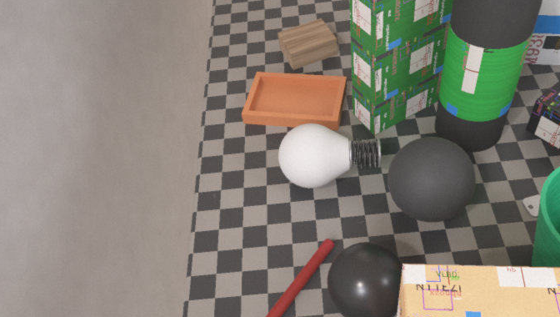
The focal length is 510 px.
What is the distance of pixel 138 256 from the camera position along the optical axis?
954 millimetres

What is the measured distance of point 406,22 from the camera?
1.300 ft

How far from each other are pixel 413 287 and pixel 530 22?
0.233m

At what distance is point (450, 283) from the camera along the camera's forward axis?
214mm

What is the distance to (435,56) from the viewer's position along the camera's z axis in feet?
1.458

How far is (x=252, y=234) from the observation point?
427mm

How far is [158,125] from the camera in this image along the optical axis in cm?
115.5

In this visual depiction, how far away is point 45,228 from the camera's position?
656 millimetres

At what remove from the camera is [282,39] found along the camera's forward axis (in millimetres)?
552

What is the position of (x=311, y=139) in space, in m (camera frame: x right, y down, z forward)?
(0.025, -0.015, 0.412)

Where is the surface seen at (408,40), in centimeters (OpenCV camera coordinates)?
(10.4, -9.5, 41.2)

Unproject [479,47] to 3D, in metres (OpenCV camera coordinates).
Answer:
(0.144, -0.080, 0.366)

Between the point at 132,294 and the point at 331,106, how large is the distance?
582 millimetres

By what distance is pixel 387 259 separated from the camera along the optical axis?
1.107ft
